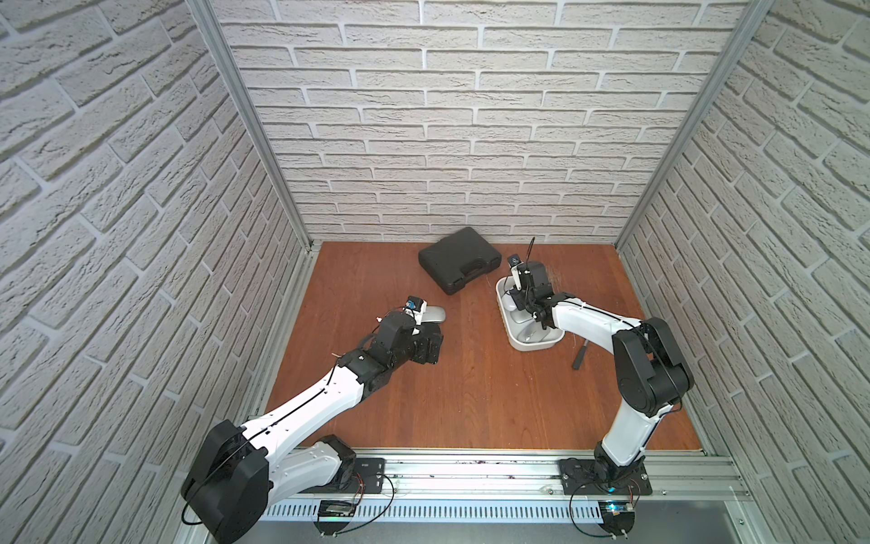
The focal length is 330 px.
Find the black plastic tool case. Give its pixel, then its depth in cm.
(453, 261), 111.2 cm
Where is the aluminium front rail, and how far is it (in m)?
(413, 475), 0.765 m
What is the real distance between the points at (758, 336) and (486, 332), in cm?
62.7
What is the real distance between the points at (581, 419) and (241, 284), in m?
0.96
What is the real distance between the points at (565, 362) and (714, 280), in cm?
42.7
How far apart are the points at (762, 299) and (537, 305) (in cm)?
47.0
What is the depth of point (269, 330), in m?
1.03
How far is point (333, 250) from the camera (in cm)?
121.9
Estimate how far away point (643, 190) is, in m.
1.08
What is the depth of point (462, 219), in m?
1.19
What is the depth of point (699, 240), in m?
0.87
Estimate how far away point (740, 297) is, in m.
0.75
